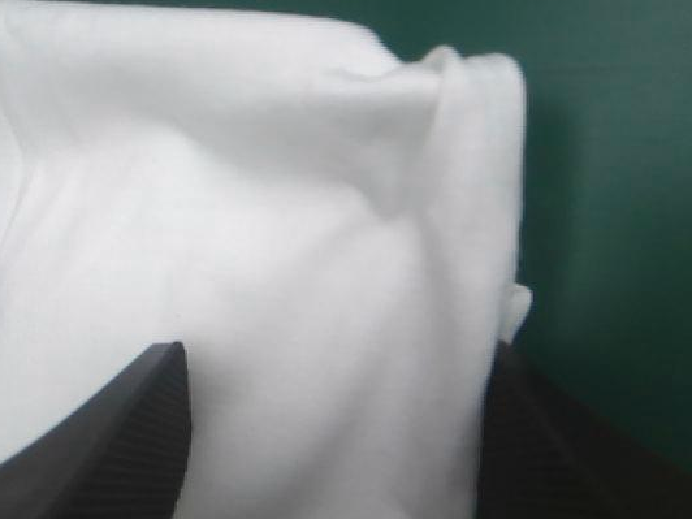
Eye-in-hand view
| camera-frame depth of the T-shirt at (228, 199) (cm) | 13.5 |
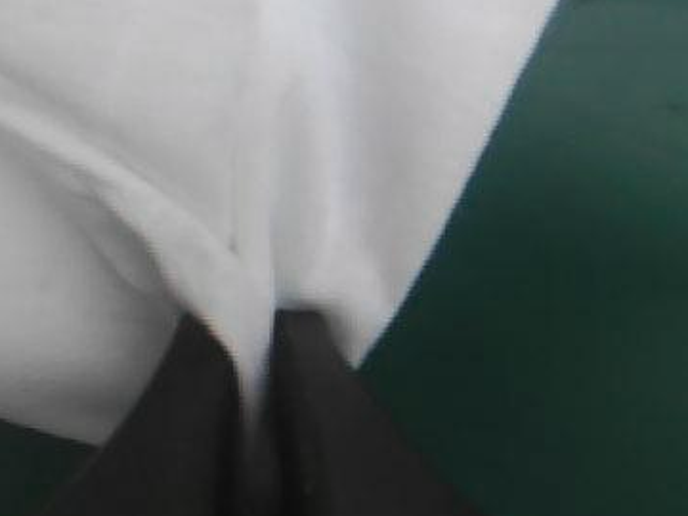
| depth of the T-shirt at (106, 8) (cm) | 10.4 |
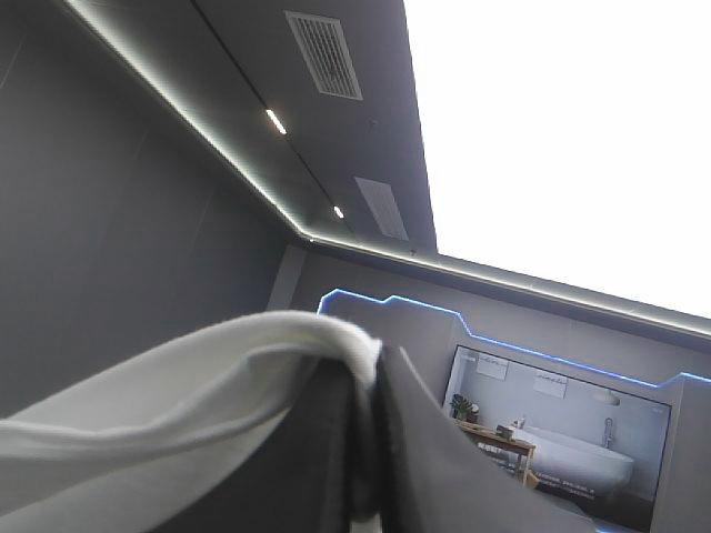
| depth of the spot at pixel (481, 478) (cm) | 7.1 |
